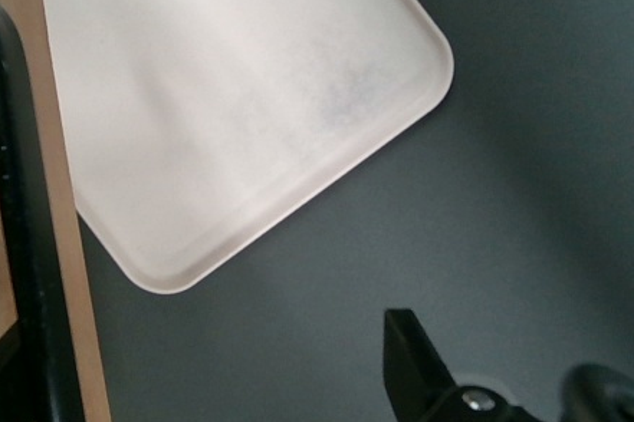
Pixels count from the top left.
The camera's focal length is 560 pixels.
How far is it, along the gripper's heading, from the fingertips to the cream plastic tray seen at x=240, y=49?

23.3 cm

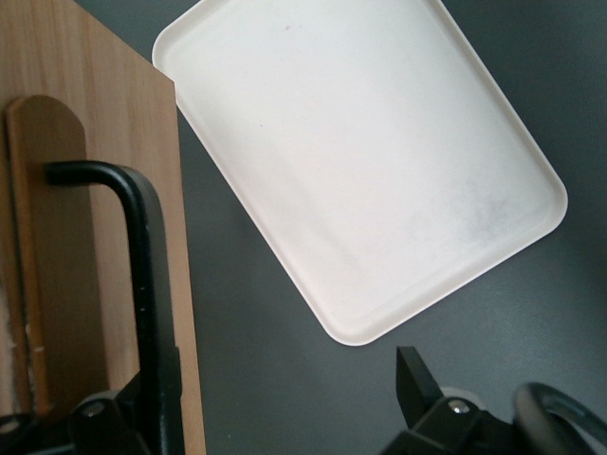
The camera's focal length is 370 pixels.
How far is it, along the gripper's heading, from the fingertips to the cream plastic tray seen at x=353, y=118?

22.9 cm

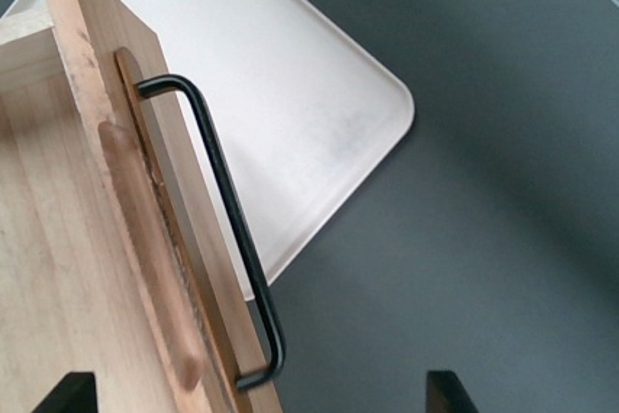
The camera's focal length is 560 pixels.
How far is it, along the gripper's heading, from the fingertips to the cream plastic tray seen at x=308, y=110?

39.6 cm

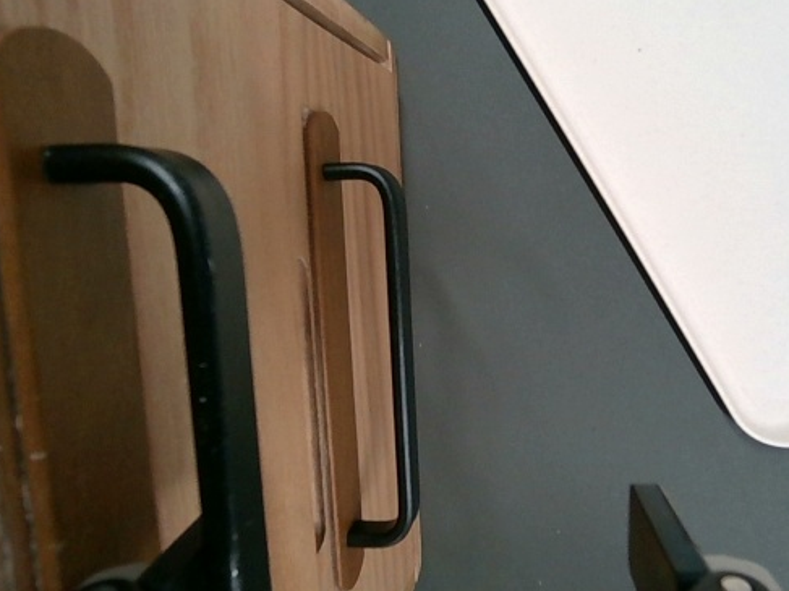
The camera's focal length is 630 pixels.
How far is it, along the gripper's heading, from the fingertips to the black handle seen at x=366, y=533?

11.1 cm

